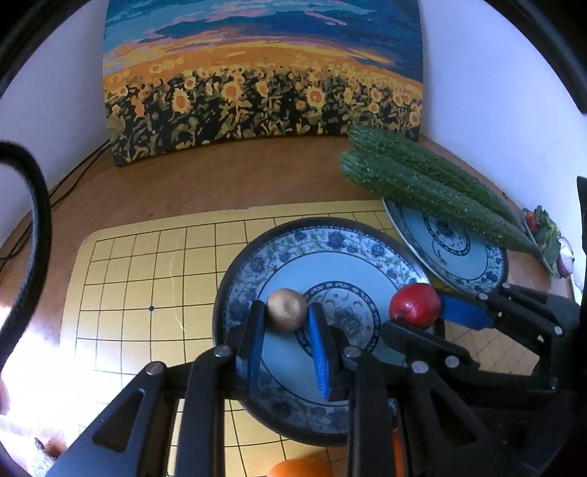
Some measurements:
**how far is the small round tan-brown fruit located at (286, 309) from the point at (408, 143) in real life
(in inches) Round it. Spell it out.**
Eight inches

**how far is the yellow gridded mat located at (128, 275) from the brown bench located at (220, 183) in real life
(in inches) Round it. Spell it out.**
Five inches

**how far is the point at (300, 408) from the point at (242, 149) in real life
(in inches) Round it. Spell it out.**
Ten inches

**how far is the point at (430, 163) from the point at (285, 76) in real life
(in inches) Round it. Spell it out.**
Eight inches

**how far is the point at (279, 168) from the point at (154, 246) in real life
(in inches) Round it. Spell it out.**
Six inches

**How far is the brown bench located at (220, 183) beyond the small round tan-brown fruit located at (286, 309) as seen from the camera (inches)? Round it. Spell it out.**
Four inches

